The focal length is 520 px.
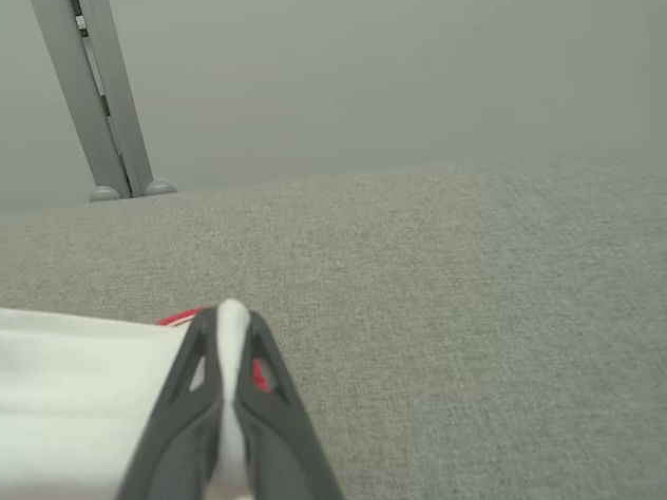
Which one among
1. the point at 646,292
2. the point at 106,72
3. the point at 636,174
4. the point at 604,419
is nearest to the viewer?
the point at 604,419

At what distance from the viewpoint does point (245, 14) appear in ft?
1.774

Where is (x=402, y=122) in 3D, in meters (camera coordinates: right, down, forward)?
(0.075, -0.144, 0.635)

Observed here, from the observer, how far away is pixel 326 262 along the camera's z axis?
0.847 ft

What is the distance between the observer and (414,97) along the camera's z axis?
0.620m

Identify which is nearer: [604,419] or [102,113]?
[604,419]

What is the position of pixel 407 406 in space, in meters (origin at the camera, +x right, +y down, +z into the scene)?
(0.025, 0.054, 0.187)

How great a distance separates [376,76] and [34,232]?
417 mm

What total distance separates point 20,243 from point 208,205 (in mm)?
121

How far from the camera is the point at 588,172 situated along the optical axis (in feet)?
1.121

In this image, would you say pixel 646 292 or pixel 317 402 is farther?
pixel 646 292

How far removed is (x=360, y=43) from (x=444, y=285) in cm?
40.9

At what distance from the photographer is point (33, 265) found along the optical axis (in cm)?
26.7

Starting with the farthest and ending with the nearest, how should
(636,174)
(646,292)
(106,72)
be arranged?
(106,72) → (636,174) → (646,292)

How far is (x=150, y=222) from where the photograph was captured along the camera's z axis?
304 millimetres

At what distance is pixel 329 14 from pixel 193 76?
15.5cm

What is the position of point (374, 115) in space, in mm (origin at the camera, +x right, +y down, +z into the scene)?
(42, -152, 623)

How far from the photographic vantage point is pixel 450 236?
0.276 metres

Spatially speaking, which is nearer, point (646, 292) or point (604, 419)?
point (604, 419)

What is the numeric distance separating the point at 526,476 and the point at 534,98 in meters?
0.553

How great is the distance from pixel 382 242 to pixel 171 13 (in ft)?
1.309

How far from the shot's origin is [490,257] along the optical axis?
25.9 cm

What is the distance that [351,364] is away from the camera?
0.202 metres
